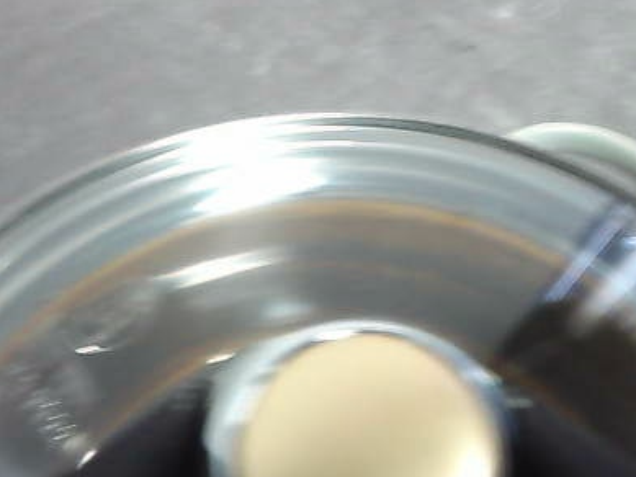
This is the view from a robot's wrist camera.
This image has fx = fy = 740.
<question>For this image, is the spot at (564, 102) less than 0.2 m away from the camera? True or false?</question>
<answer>false</answer>
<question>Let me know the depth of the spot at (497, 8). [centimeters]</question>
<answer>roughly 46.7 cm</answer>
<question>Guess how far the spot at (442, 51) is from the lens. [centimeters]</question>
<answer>roughly 44.5 cm</answer>
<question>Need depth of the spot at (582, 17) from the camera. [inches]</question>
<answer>roughly 18.2 in</answer>
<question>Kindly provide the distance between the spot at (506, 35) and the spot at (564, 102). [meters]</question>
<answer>roughly 0.062 m</answer>
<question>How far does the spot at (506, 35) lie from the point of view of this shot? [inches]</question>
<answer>roughly 17.8 in</answer>
